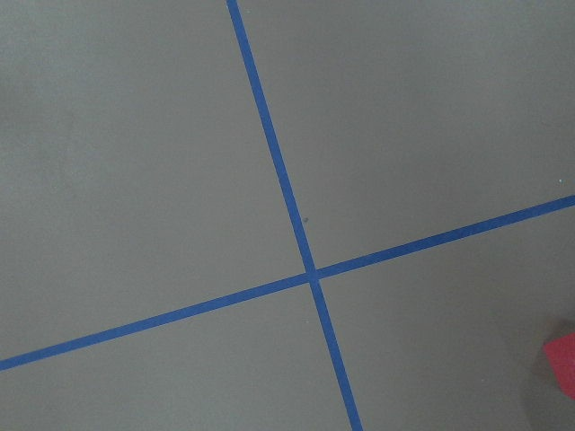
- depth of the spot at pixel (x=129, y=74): 43.5 centimetres.
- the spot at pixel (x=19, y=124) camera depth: 44.1 centimetres.
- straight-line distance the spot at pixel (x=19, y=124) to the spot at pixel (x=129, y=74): 13.0 centimetres.
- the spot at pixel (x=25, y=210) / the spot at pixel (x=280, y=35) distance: 32.3 centimetres.
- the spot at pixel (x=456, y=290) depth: 40.9 centimetres.
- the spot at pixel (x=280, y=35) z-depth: 42.6 centimetres.
